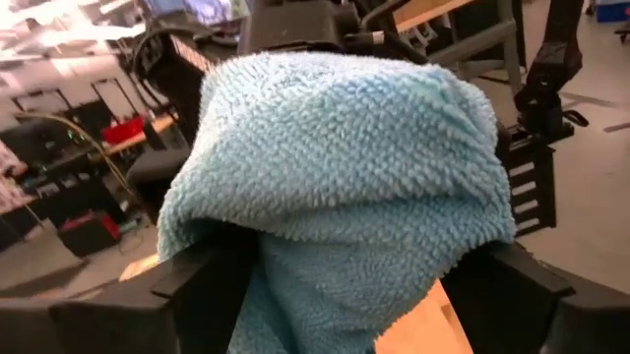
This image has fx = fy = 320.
What is the Euclidean distance from the gripper fingertips to the blue towel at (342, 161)? Roughly is fine. Say it as you would aloud. Five centimetres.
